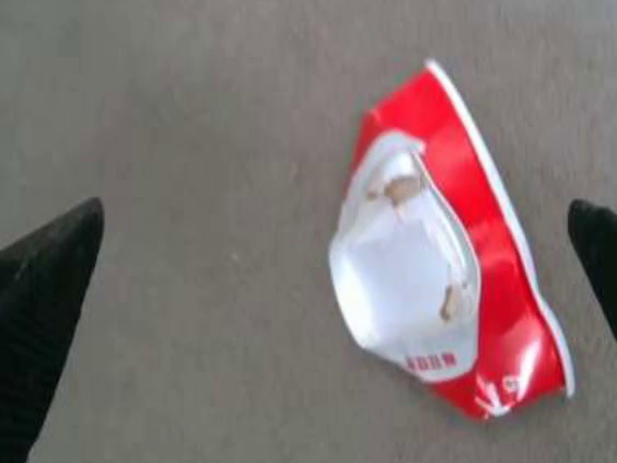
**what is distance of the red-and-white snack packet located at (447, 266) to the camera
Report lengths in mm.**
324 millimeters

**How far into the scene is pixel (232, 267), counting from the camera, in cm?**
37.4 centimeters

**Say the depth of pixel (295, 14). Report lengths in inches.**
17.1 inches

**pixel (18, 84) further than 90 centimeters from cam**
nope

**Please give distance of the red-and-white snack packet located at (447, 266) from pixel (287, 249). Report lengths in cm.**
11.1 centimeters

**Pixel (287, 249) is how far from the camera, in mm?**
376 millimeters

